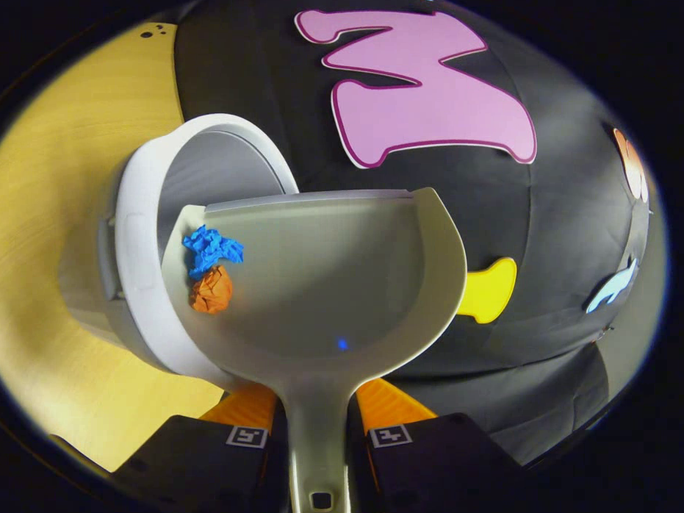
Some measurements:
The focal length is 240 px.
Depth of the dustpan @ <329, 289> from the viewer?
0.158 meters
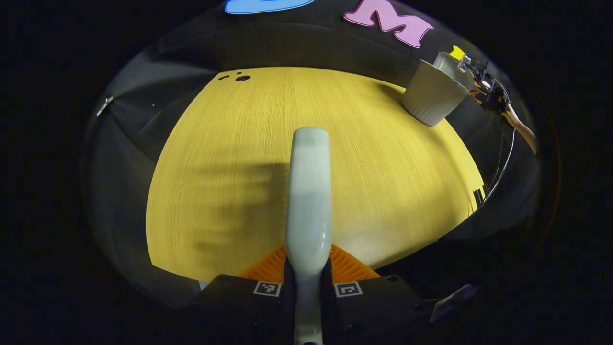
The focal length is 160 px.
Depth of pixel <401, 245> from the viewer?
0.208 meters
